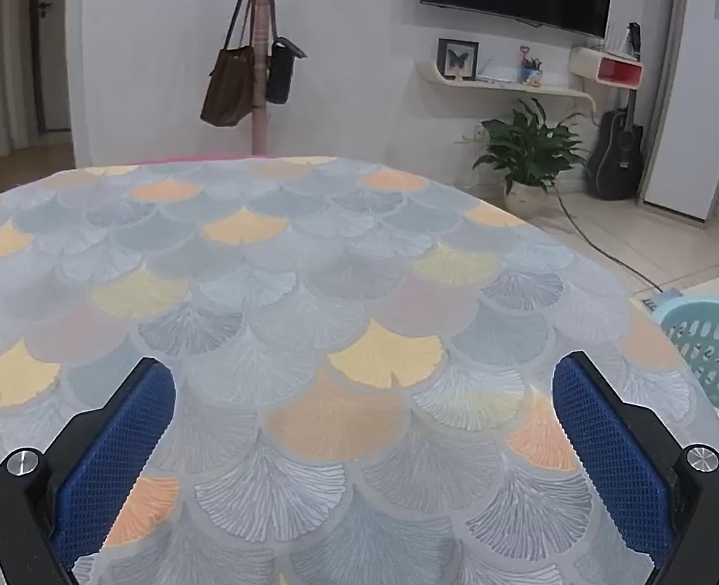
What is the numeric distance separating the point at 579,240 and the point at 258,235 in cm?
196.2

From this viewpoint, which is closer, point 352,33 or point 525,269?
point 525,269

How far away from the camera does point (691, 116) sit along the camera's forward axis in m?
1.994

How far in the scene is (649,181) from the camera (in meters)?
2.303

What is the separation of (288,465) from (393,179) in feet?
0.931

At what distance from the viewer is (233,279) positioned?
10.89 inches

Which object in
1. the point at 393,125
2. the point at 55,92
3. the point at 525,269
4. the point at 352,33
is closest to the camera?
the point at 525,269

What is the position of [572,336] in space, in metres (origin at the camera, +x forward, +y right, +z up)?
(0.249, 0.119, -0.028)

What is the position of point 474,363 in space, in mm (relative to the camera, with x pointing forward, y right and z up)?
(234, 58, -37)

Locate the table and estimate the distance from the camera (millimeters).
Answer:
(288,298), 267 millimeters

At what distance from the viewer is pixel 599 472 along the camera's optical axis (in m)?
0.084

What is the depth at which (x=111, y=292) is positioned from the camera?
25.4cm

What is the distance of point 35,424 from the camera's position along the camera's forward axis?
17.0 cm

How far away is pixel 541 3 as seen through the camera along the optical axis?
1.696 metres

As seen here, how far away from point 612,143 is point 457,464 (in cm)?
260.2

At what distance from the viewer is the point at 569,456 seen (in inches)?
7.31

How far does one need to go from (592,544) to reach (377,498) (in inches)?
3.39

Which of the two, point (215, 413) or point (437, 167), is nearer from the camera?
point (215, 413)

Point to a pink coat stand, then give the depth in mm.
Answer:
(261, 28), 1284 mm
